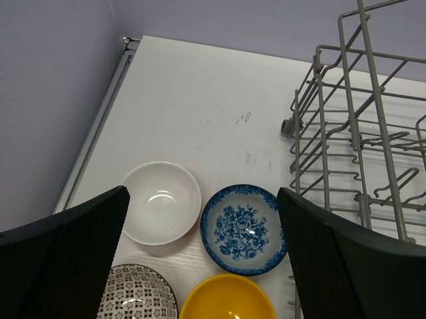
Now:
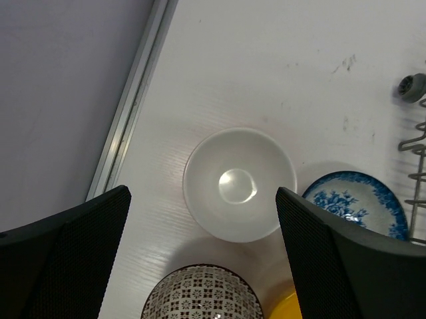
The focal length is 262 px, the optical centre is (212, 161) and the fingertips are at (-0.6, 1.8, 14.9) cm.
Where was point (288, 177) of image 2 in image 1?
[197, 195]
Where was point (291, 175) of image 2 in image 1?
[197, 193]
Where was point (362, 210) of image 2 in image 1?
[263, 218]
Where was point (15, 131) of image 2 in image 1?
out of view
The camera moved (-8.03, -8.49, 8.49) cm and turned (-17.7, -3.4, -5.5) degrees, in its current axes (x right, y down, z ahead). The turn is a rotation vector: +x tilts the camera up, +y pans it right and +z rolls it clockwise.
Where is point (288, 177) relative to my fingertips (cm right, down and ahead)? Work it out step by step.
In image 1: (197, 195)
Lens distortion: small
Without the rotation = (197, 195) rotated by (17.7, 3.4, 5.5) degrees = (213, 113)
Shift in x = 213 - 288 = -75 px
Pixels from centre = 213 - 212 = 1 px
Depth = (focal length * move right - pixels from centre * move ahead) / shift = (262 * (-8.03) - 1 * 8.49) / (-75) = (-2103.86 - 8.49) / (-75) = -2112.35 / (-75) = 28.2 cm
Right of the camera ≈ 8.3 cm
Down from the camera ≈ 1.8 cm
Offset = (right, down, depth) - fingertips = (8.3, 1.8, 28.2) - (-0.6, 1.8, 14.9) = (8.9, 0.0, 13.3) cm
Between the fingers? no
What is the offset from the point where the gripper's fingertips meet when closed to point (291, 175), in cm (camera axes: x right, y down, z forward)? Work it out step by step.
In image 1: (197, 193)
Lens distortion: small
Without the rotation = (197, 193) rotated by (17.7, 3.4, 5.5) degrees = (214, 111)
Shift in x = 214 - 291 = -77 px
Pixels from centre = 214 - 212 = 2 px
Depth = (focal length * move right - pixels from centre * move ahead) / shift = (262 * (-8.03) - 2 * 8.49) / (-77) = (-2103.86 - 16.98) / (-77) = -2120.84 / (-77) = 27.5 cm
Right of the camera = (x - centre x) * depth / focal length = (291 - 212) * 27.5 / 262 = 8.3 cm
Down from the camera = (y - centre y) * depth / focal length = (175 - 161) * 27.5 / 262 = 1.5 cm
Offset = (right, down, depth) - fingertips = (8.3, 1.5, 27.5) - (-0.6, 1.8, 14.9) = (8.9, -0.3, 12.6) cm
Between the fingers? no
